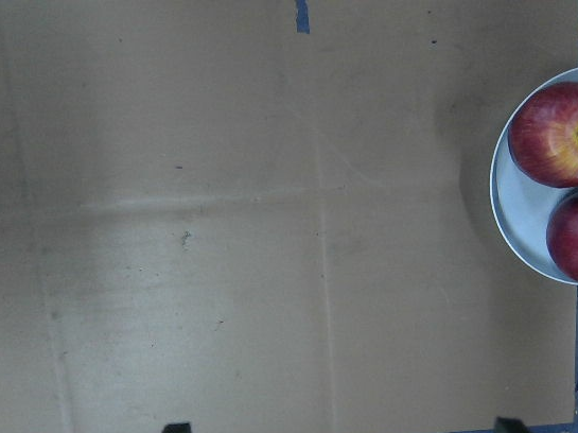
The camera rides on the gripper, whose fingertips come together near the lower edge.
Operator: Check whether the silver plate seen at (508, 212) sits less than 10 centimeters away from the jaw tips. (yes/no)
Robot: no
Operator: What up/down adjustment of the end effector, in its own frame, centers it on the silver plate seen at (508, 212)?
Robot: up: 6.4 centimeters
